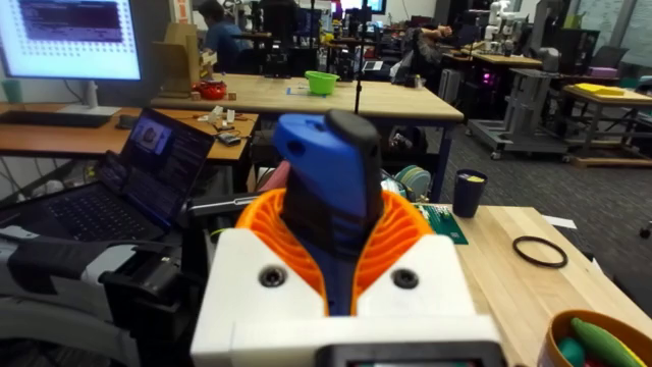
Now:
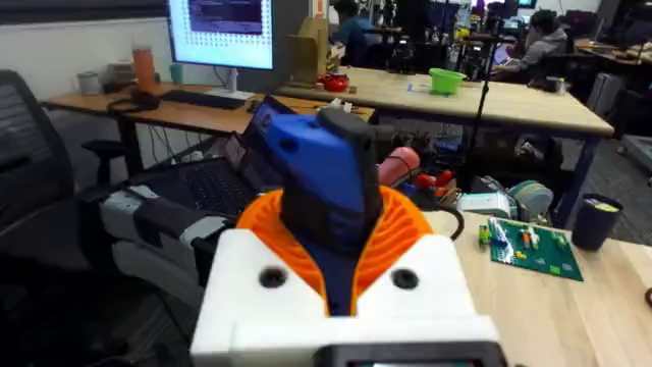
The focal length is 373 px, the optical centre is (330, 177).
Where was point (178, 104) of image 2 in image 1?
[23, 127]
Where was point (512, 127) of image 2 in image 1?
[387, 121]
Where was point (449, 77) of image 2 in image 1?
[325, 79]
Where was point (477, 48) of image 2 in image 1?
[345, 50]
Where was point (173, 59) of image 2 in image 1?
[7, 74]
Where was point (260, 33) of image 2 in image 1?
[120, 40]
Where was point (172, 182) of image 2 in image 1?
[39, 219]
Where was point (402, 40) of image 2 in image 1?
[275, 45]
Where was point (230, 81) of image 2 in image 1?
[88, 95]
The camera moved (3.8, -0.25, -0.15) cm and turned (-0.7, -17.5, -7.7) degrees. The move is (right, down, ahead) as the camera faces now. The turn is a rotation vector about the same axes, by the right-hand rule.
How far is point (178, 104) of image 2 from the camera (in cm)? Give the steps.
Same point in image 1: (23, 127)
Lens distortion: small
Without the rotation = (23, 127) rotated by (0.7, 17.5, 7.7) degrees = (187, 104)
Disparity in x = 187 − 178 = 9 px, too small to triangulate
Depth by eye ≈ 189.6 cm
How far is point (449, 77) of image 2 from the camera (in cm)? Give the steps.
Same point in image 1: (325, 79)
Lens distortion: small
Without the rotation = (325, 79) rotated by (0.7, 17.5, 7.7) degrees = (457, 77)
Disparity in x = 457 − 449 = 8 px, too small to triangulate
Depth by eye ≈ 222.6 cm
